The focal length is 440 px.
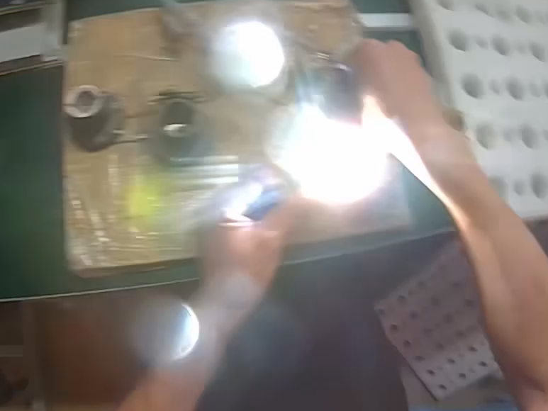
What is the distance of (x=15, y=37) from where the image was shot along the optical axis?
15.59 inches

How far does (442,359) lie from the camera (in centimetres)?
110.1

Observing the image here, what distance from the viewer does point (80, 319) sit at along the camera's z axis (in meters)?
0.888

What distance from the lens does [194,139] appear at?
0.408m

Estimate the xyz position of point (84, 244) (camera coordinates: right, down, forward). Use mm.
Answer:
(-175, 38, 378)

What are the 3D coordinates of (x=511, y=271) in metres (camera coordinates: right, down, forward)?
(0.184, 0.053, 0.299)

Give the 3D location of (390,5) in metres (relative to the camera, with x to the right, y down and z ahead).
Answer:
(0.169, -0.280, 0.555)

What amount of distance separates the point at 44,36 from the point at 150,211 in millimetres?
240

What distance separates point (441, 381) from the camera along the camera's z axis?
1.116 m

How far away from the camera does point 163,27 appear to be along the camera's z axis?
414 mm

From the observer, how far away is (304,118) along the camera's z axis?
42.8 cm

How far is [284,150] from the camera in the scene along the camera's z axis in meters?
0.423

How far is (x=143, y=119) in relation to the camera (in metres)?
0.402
